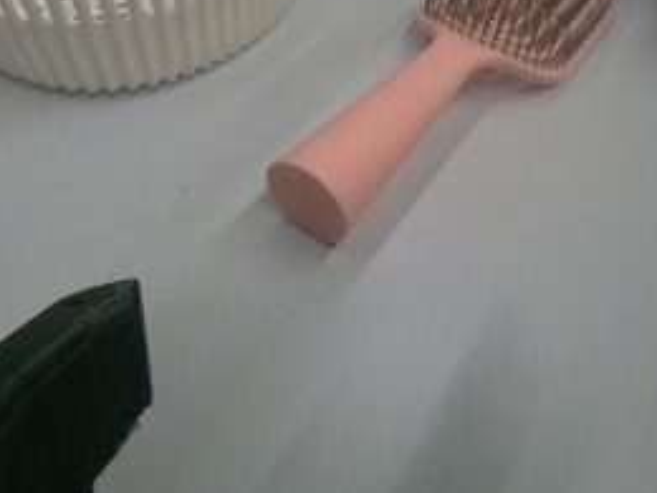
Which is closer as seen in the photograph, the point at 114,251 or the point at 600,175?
the point at 114,251

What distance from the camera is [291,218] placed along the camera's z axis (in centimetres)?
18.0

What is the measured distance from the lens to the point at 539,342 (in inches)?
6.35

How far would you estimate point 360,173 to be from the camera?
0.539ft

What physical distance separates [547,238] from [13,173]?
0.18 meters

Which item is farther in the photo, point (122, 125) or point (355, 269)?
point (122, 125)

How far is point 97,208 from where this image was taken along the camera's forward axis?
184mm

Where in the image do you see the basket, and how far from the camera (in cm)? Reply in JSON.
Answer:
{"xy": [102, 18], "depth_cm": 18.9}

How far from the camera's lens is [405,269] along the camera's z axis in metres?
0.17

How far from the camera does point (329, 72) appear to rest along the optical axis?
0.23 m

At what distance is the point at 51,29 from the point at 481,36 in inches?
6.17

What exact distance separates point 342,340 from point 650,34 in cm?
23.9

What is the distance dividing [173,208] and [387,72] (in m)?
0.11

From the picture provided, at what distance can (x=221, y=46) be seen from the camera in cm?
21.9

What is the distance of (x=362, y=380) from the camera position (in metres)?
0.15

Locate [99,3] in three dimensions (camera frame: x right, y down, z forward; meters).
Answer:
(-0.073, -0.078, 0.183)

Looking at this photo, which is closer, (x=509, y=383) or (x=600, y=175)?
(x=509, y=383)

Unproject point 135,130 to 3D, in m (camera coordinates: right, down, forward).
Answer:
(-0.070, -0.042, 0.207)
